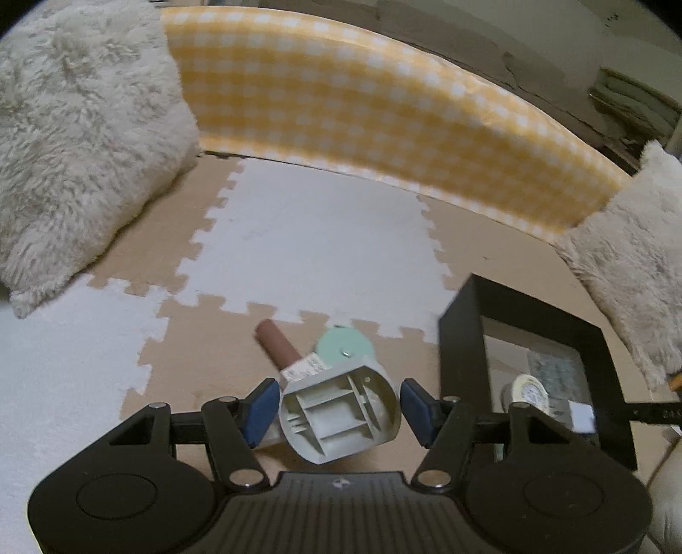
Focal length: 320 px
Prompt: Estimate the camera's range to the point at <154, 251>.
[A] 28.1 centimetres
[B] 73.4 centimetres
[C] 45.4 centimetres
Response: [A] 28.1 centimetres

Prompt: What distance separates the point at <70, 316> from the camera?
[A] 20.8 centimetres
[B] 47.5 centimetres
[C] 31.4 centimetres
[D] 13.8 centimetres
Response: [A] 20.8 centimetres

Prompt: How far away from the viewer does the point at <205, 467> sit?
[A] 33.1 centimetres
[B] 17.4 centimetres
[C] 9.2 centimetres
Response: [B] 17.4 centimetres

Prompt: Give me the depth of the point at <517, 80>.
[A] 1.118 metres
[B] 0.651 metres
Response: [A] 1.118 metres

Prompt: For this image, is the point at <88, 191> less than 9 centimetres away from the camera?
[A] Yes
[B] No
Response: [B] No

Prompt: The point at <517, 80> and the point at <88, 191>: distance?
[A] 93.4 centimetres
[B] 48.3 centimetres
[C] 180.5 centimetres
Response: [C] 180.5 centimetres

